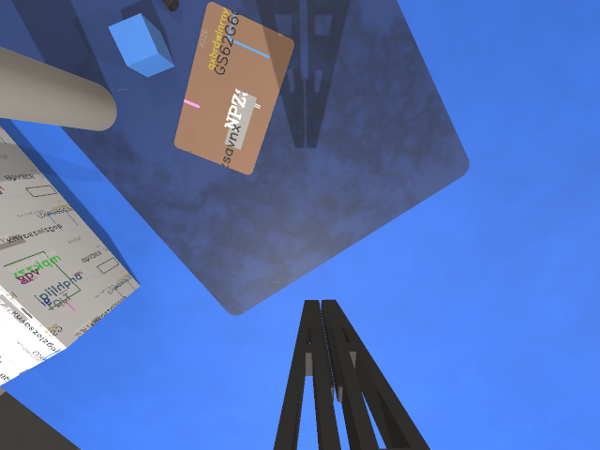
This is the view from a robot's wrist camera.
> In this picture, how far from the camera is the card at (232, 89)?
14.9 cm.
> What's the distance to the cylinder at (52, 95) from the camera position?
11.1 cm.
> Camera distance of the point at (427, 63)?
15.0 cm.
> what depth is the cube at (142, 45) at
12.6 cm.
> Can you tell how far the point at (99, 254) is from the camera?
16.8 cm.
> how far is it the point at (83, 294) to the cylinder at (52, 95)
11.0 cm.
> From where the camera is, is the point at (156, 213) the more distant one compared to the point at (42, 289)?
Yes.
